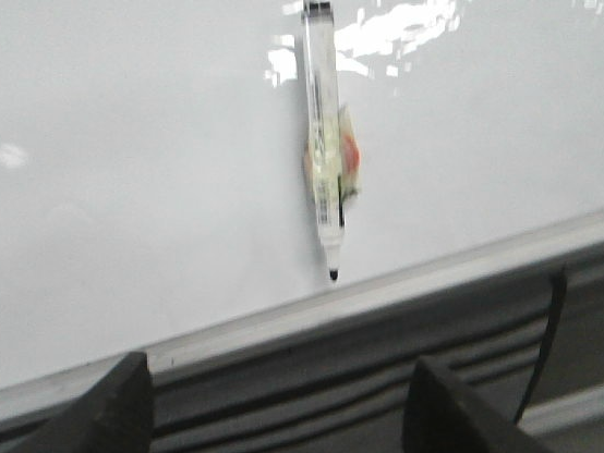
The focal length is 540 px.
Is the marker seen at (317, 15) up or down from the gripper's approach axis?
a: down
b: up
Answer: b: up
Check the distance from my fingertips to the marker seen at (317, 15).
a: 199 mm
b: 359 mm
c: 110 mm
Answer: a: 199 mm
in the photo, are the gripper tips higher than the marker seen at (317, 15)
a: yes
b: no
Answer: b: no
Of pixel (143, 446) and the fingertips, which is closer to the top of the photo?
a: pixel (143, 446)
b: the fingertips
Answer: b: the fingertips
